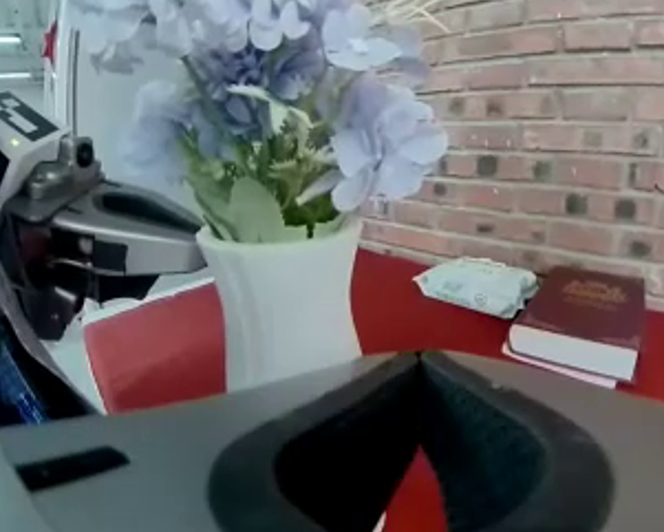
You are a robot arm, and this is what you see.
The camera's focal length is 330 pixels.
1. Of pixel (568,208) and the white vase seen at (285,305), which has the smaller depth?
white vase seen at (285,305)
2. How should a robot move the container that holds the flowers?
Grip gently and keep it upright
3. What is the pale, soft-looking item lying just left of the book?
A soft plastic packet, possibly of wipes or tissues
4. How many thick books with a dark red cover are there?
There is one thick book with a dark red cover.
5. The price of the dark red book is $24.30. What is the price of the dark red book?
The dark red book costs $24.30.
